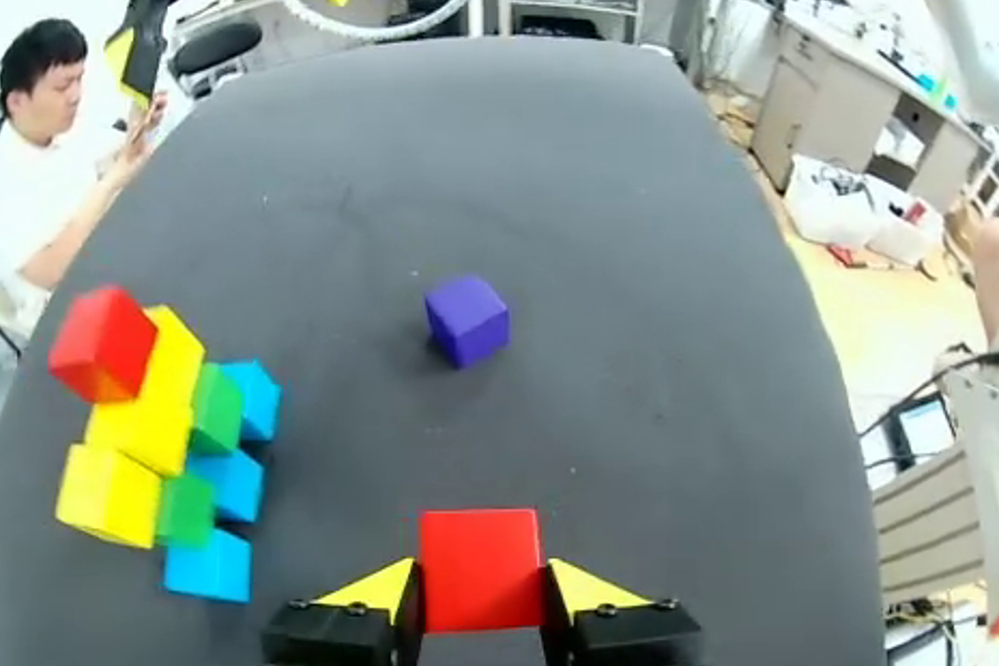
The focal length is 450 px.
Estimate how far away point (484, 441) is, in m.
0.22
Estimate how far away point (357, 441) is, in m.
0.22
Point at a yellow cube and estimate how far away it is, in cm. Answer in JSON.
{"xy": [108, 493], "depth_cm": 11.7}
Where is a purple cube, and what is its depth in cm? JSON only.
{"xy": [467, 314], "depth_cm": 21.5}
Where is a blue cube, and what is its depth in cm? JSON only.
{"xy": [213, 568], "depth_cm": 16.1}
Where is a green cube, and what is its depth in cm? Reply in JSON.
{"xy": [218, 407], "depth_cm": 17.4}
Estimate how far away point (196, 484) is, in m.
0.16
